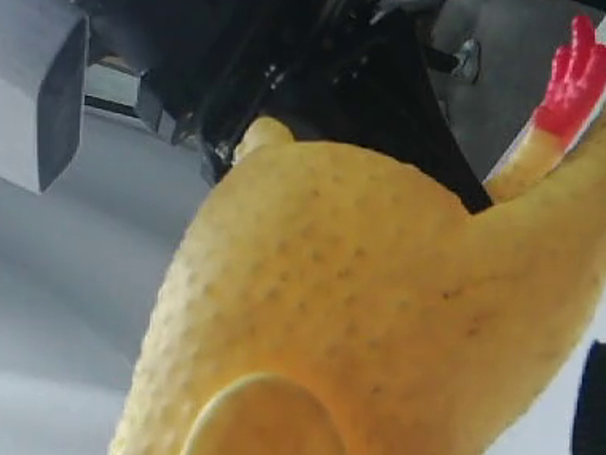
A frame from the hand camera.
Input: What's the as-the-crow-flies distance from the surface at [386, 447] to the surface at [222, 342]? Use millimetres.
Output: roughly 33 mm
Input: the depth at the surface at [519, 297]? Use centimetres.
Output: Looks like 14.4 cm.
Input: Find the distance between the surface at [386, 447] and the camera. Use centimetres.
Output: 13.3 cm from the camera.
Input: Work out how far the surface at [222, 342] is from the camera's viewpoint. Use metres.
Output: It's about 0.137 m away.
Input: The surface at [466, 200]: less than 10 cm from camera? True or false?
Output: false
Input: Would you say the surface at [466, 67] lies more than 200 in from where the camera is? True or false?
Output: false
